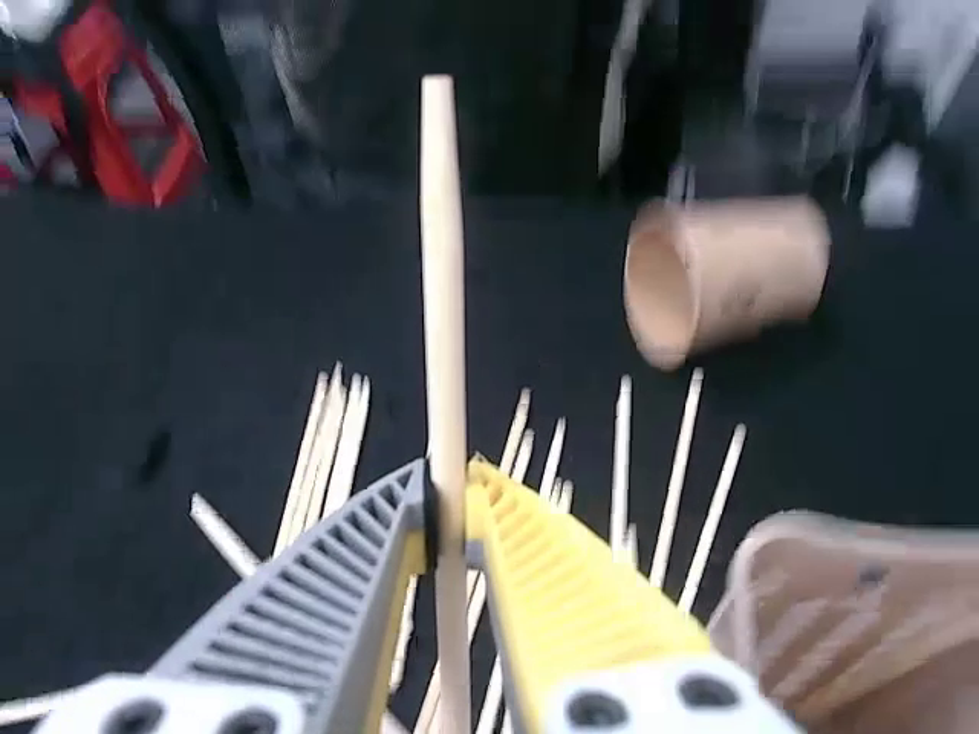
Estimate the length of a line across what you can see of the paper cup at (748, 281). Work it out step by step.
Physical size: about 10.6 cm
Opposite edges: (623, 286), (824, 279)
Apparent size = sqrt((824 - 623)^2 + (286 - 279)^2) = 201 px
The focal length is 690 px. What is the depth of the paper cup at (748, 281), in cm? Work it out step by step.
Distance from the camera = focal length * physical size / apparent size = 690 * 10.6 / 201 = 36.4 cm
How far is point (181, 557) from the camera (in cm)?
38.3
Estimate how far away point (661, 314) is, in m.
0.40
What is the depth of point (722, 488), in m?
0.35
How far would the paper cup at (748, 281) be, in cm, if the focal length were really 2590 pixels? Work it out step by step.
Distance from the camera = focal length * physical size / apparent size = 2590 * 10.6 / 201 = 136.6 cm
